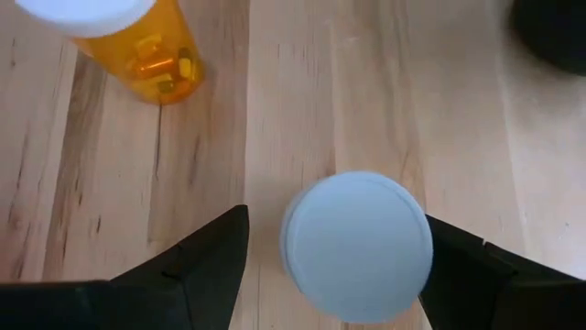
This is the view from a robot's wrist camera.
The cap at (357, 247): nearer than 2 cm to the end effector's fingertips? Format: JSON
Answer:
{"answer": false}
